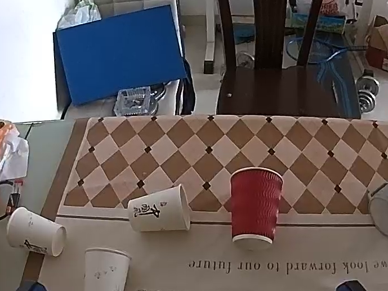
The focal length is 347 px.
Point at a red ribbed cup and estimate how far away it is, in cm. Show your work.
Position in the image: (256, 207)
Opposite edges: (230, 205), (278, 207)
Span in pixels = sqrt((278 - 230)**2 + (207 - 205)**2) = 48 px
Actual span ~ 7.5 cm
Distance from the camera = focal length * actual span / span in pixels = 347 * 7.5 / 48 = 54.2 cm
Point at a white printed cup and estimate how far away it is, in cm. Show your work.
Position in the image: (159, 207)
Opposite edges: (130, 224), (188, 206)
Span in pixels = sqrt((188 - 130)**2 + (224 - 206)**2) = 61 px
Actual span ~ 9.7 cm
Distance from the camera = focal length * actual span / span in pixels = 347 * 9.7 / 61 = 55.2 cm
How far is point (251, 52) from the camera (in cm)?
211.0
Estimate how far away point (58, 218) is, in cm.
60.3
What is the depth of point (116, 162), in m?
0.670
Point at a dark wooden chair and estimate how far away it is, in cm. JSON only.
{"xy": [271, 25], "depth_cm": 119.4}
